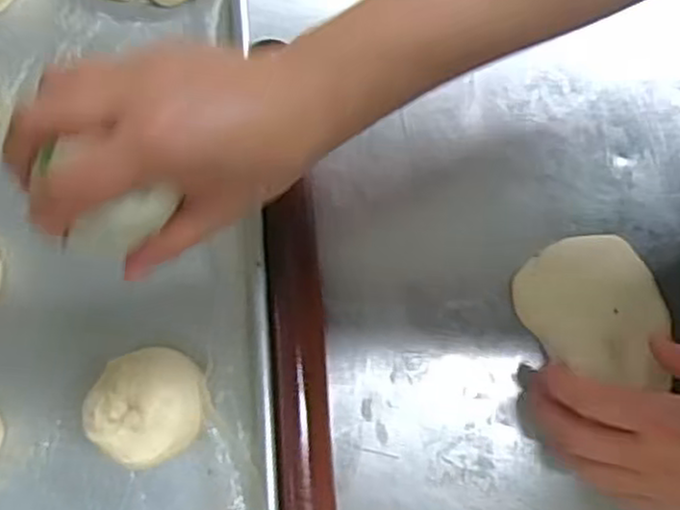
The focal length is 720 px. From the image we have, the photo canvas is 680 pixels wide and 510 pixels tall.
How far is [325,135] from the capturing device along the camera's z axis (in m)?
0.320

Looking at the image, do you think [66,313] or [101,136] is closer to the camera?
[101,136]

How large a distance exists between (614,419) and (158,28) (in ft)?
1.255

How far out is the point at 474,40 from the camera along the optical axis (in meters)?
0.314

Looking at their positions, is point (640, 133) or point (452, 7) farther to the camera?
point (640, 133)

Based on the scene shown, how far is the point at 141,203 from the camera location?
0.300 m

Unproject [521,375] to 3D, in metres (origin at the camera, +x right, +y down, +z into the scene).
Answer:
(0.118, 0.077, 0.462)

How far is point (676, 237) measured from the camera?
46.1cm

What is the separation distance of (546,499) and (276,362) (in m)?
0.188

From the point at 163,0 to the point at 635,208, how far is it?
34.8 cm

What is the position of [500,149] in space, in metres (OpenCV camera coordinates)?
(0.107, -0.071, 0.473)

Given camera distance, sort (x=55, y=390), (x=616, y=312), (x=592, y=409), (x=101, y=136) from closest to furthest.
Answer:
(x=101, y=136)
(x=592, y=409)
(x=616, y=312)
(x=55, y=390)

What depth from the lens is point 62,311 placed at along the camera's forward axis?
47.4 centimetres

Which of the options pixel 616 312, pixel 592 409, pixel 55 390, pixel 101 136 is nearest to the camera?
pixel 101 136

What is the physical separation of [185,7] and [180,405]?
0.878ft

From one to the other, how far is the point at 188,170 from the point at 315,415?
20.7 cm

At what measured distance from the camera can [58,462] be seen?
18.13 inches

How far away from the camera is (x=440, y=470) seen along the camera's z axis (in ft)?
1.480

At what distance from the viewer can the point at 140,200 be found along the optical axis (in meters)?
0.299

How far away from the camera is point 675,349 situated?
1.307 feet

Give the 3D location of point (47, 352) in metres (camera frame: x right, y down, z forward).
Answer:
(-0.187, 0.063, 0.471)

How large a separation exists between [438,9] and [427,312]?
222mm

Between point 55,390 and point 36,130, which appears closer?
point 36,130
